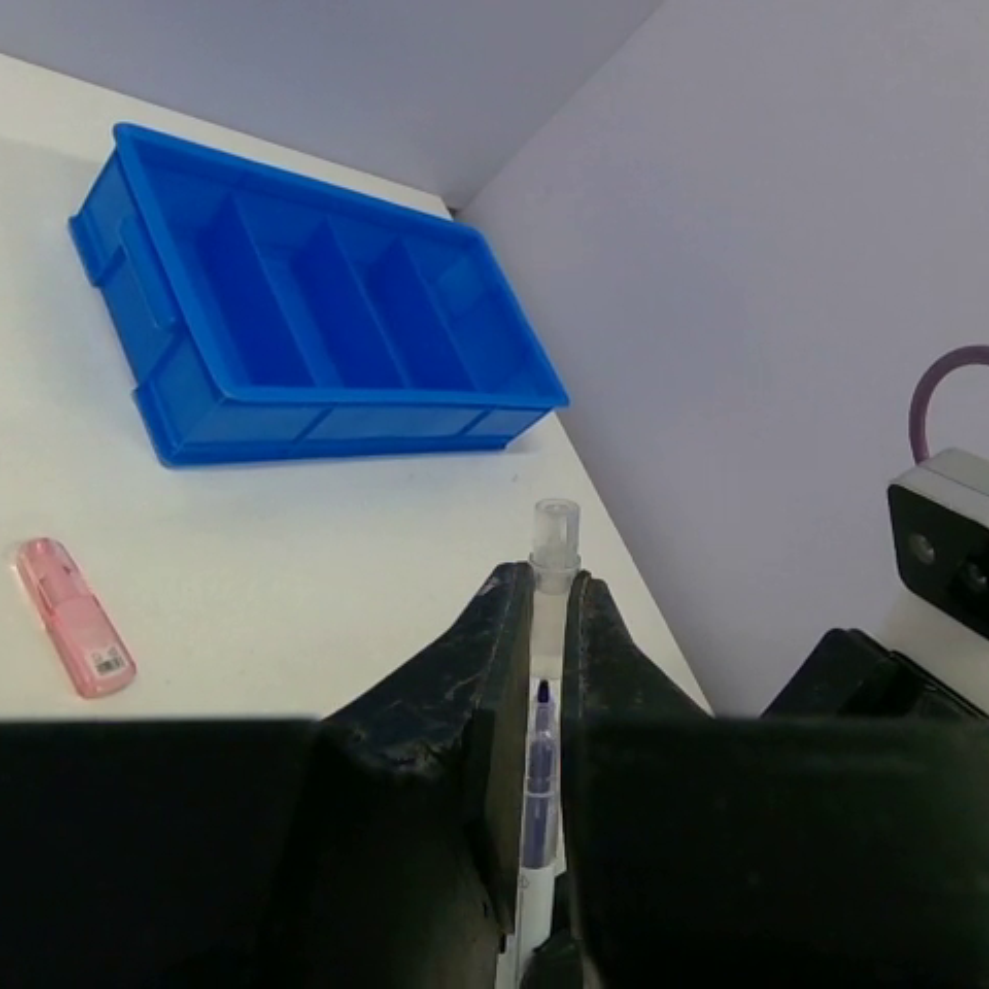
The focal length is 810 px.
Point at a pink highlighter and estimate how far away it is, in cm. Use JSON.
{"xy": [95, 658], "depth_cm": 38.6}
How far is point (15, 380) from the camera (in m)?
0.438
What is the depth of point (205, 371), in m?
0.442
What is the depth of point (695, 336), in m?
0.822
